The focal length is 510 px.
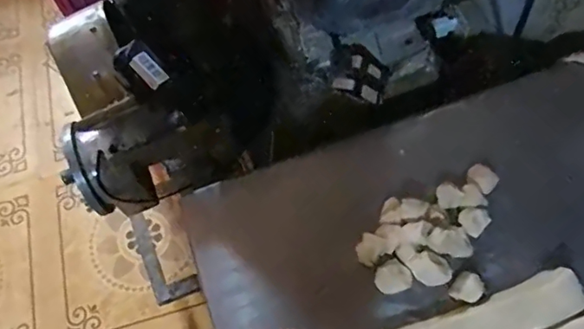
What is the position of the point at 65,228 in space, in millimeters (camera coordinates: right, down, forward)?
(-690, 194, 1560)

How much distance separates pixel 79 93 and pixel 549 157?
2.188 ft

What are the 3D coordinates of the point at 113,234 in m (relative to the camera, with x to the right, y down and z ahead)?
(-0.540, 0.211, 1.547)

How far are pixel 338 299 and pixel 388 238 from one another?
0.101 meters

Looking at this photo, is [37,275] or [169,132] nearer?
[169,132]

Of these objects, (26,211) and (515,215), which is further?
(26,211)

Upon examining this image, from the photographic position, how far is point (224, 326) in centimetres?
66.3

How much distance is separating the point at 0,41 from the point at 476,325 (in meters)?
1.845

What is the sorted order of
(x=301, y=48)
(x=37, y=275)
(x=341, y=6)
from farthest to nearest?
(x=37, y=275) → (x=301, y=48) → (x=341, y=6)

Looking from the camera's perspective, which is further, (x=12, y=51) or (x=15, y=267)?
(x=12, y=51)

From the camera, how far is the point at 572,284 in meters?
0.612

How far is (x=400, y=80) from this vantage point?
0.835 meters

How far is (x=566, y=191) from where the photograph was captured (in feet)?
2.331

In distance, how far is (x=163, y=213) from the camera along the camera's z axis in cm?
158.4

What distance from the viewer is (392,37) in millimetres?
803

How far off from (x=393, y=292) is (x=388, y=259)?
0.041 m

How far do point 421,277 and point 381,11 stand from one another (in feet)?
1.121

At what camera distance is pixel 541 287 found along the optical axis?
1.998ft

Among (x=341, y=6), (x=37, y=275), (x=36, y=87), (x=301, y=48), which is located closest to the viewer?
(x=341, y=6)

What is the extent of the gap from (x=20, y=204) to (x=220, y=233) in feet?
3.811

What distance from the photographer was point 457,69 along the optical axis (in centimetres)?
112.7

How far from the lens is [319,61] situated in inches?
31.33

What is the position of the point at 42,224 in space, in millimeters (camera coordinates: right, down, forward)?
(-763, 185, 1570)
